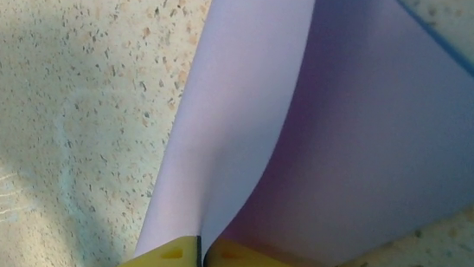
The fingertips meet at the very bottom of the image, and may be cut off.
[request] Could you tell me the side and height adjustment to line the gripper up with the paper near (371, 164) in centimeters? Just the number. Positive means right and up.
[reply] [+3.2, +3.8]
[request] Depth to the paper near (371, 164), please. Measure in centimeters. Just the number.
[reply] 6.5
